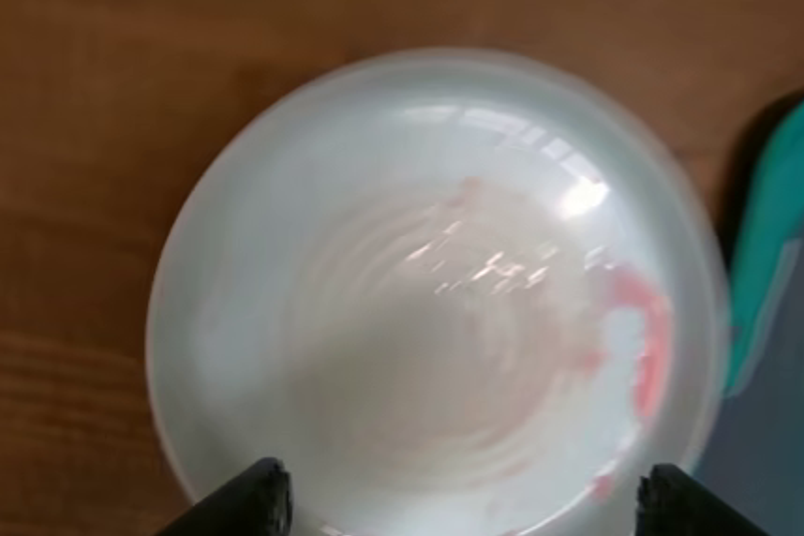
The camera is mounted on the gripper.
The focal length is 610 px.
Along the line the hand is pointing, how far ahead of the fingertips does the top plate @ (435, 312) lie?
approx. 12.2 centimetres
Left of the end effector or right of it, where's the top plate @ (435, 312)?
left
